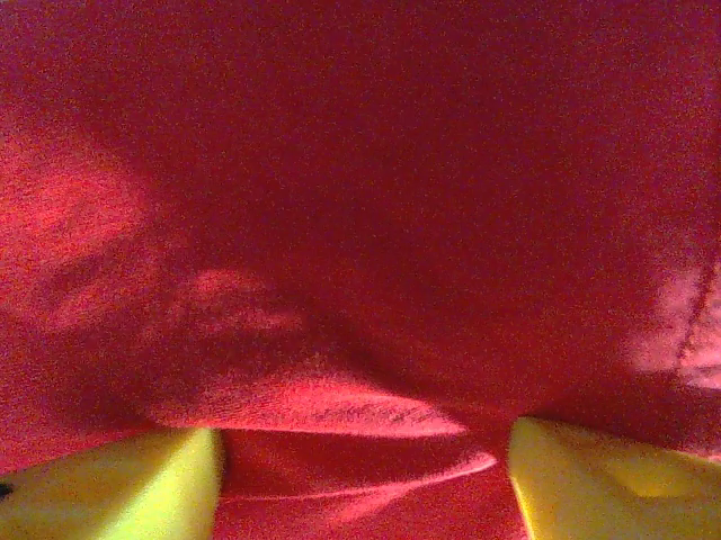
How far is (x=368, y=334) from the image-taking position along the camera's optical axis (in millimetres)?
76

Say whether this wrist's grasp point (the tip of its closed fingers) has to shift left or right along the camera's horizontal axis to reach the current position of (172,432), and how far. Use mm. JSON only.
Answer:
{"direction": "left", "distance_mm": 37}

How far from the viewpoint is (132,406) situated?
0.265ft

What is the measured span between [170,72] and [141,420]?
0.061 metres

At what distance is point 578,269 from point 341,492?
0.063 meters

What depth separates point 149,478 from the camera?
6.6 cm

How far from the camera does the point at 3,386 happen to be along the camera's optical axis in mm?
85

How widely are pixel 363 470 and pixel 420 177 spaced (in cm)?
5.9

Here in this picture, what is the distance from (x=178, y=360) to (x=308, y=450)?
1.22 inches

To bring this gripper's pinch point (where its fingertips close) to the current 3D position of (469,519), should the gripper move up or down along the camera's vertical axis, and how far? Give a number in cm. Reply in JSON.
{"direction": "down", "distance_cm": 2.0}

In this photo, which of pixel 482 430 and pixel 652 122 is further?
pixel 482 430

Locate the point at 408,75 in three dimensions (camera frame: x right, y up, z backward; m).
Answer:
(0.007, 0.028, -0.063)

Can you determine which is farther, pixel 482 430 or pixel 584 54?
pixel 482 430

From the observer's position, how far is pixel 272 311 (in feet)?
0.246

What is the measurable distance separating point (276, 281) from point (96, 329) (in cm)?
3.7

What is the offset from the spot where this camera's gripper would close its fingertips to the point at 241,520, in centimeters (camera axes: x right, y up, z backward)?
(-2.8, -2.0, -0.4)

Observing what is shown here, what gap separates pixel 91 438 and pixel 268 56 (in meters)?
0.078

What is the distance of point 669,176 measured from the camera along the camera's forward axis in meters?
0.064

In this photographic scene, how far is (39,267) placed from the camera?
0.253 feet

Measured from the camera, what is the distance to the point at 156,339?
7.8 centimetres

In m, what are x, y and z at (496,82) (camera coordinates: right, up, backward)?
(0.019, 0.027, -0.063)

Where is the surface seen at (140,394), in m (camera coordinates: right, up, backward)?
(-0.041, -0.022, -0.080)

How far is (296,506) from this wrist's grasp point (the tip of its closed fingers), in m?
0.022

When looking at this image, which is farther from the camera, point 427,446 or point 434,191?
point 427,446

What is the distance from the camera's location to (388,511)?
9.7 cm
